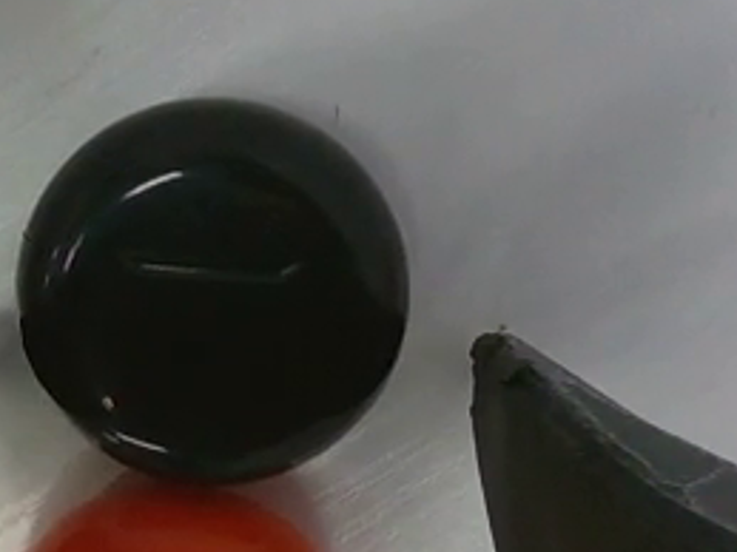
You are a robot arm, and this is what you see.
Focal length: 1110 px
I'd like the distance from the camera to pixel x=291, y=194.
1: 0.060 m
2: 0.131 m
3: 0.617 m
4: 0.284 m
2
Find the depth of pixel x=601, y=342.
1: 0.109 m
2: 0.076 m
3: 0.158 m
3
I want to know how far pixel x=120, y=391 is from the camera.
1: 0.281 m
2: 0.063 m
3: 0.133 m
3
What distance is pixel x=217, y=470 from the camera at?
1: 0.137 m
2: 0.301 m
1
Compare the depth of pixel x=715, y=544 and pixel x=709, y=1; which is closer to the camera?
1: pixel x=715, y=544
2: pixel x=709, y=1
1
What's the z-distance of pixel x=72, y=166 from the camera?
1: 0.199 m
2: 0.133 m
2
